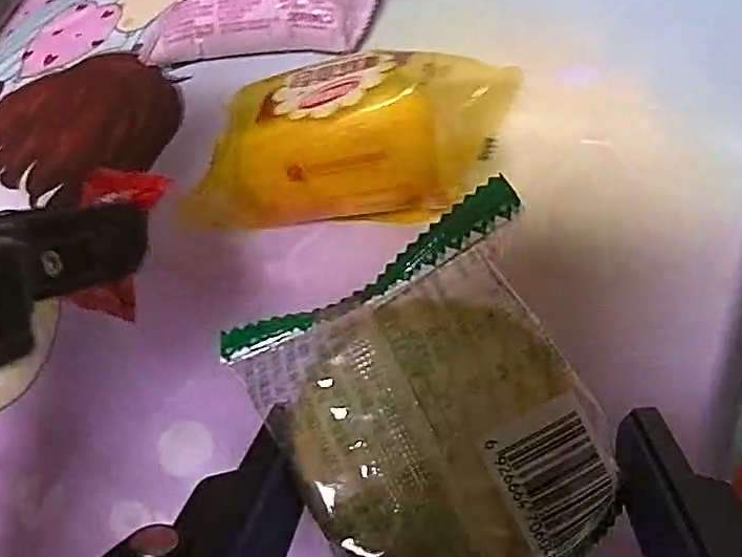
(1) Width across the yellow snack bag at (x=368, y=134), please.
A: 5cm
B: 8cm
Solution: A
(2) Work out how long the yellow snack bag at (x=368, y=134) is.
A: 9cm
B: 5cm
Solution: A
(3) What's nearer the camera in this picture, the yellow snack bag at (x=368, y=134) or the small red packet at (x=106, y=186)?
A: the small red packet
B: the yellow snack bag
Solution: A
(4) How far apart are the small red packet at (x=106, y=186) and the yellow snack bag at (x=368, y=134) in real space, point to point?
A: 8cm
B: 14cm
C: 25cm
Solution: A
